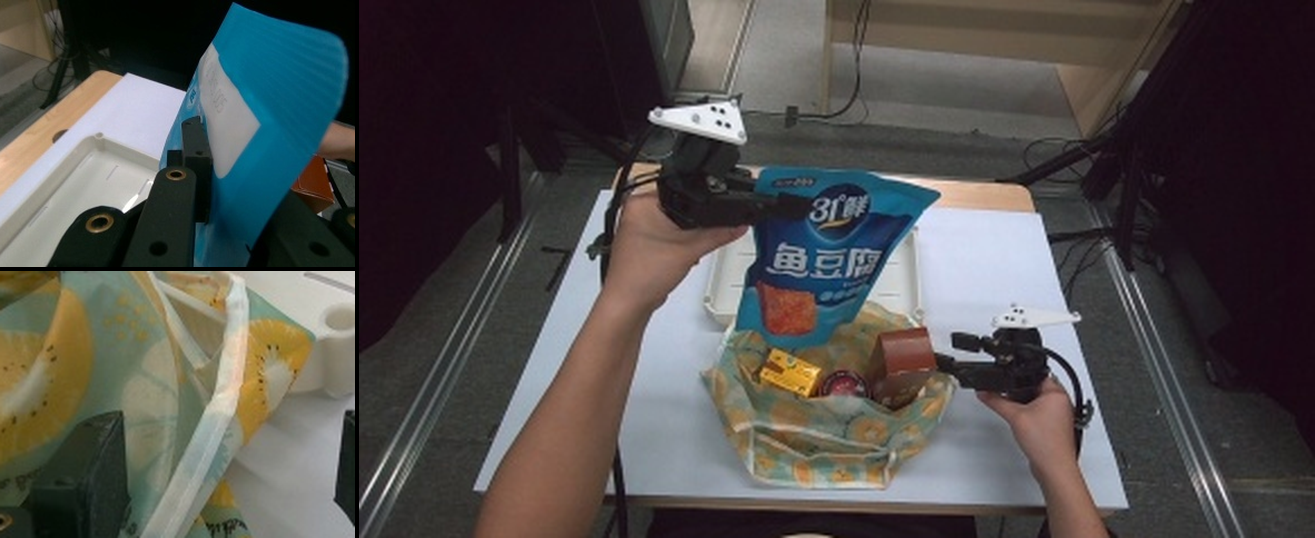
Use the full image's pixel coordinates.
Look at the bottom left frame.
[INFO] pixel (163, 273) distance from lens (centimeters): 22.3
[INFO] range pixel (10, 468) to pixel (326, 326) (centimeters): 11.6
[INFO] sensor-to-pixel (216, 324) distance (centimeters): 17.8
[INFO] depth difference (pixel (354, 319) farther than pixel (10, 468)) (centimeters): 6.7
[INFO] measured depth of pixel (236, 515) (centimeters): 13.6
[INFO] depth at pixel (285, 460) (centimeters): 16.7
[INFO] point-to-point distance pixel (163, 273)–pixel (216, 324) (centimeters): 6.1
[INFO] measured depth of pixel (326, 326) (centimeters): 15.2
